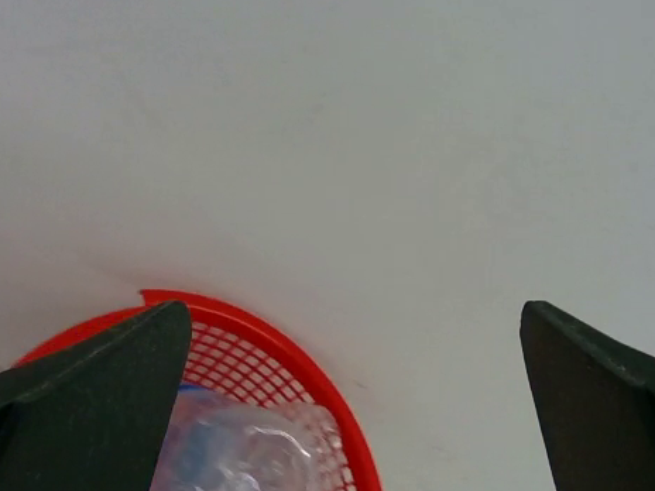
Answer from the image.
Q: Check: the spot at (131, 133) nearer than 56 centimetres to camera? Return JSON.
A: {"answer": true}
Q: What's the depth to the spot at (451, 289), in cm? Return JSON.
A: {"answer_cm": 35.2}
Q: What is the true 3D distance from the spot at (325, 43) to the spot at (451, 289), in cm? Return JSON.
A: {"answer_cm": 17.2}
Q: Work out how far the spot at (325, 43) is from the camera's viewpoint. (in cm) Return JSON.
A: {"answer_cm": 26.6}
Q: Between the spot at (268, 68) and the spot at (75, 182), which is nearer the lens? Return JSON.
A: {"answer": "spot at (268, 68)"}
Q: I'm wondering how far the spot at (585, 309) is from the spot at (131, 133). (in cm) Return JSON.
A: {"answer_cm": 29.4}
